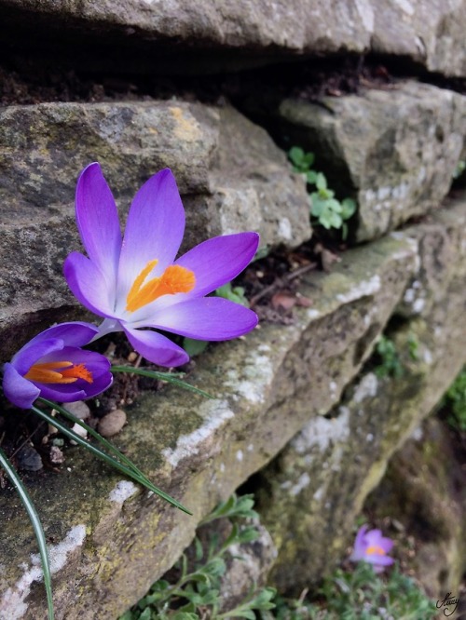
Measured side to side, is the purple crocus flower at pixel (154, 269) larger than 30 mm?
(A) Yes (B) No
(A) Yes

Does the crocus petal at pixel (151, 229) measure less than 40 mm from side to side?
(A) Yes (B) No
(A) Yes

Looking at this picture, how long is the crocus petal at pixel (151, 229)?
(A) 74 mm (B) 140 mm (C) 39 mm
(C) 39 mm

Along its longest axis, how long is the clover-like green plant at pixel (322, 195)?
(A) 23 mm (B) 47 mm (C) 93 mm (D) 12 mm
(B) 47 mm

For this image, determine the depth of the narrow grass-like leaf at pixel (109, 459).
(A) 169 mm (B) 246 mm
(B) 246 mm

Distance from the purple crocus flower at pixel (154, 269) to the narrow grass-like leaf at pixel (109, 459)?
(A) 28 mm (B) 57 mm (C) 40 mm (D) 20 mm
(B) 57 mm

Which is closer to where the photo was taken from, the clover-like green plant at pixel (322, 195) or the purple crocus flower at pixel (154, 269)?
(A) the purple crocus flower (B) the clover-like green plant
(A) the purple crocus flower

